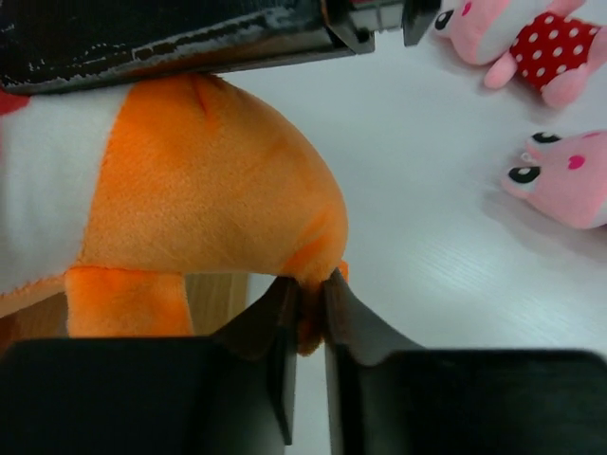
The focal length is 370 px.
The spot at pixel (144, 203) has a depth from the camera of 0.092 meters.
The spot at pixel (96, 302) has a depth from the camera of 0.096 meters.
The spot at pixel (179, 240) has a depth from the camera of 0.096 meters.
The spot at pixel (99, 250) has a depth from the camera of 0.094 meters.
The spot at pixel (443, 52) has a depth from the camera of 0.506 meters.
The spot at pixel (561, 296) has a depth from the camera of 0.367 meters.
